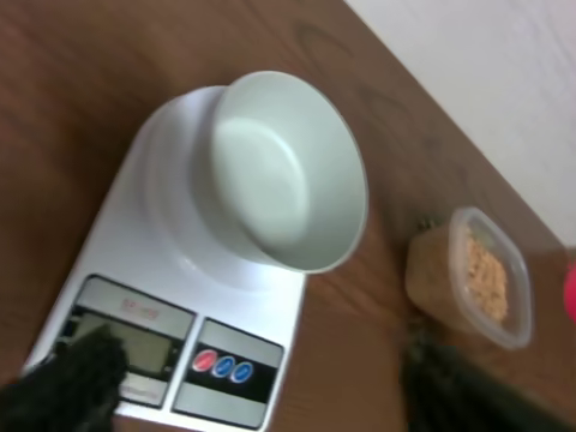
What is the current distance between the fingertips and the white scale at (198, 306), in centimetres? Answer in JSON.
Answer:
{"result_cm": 15}
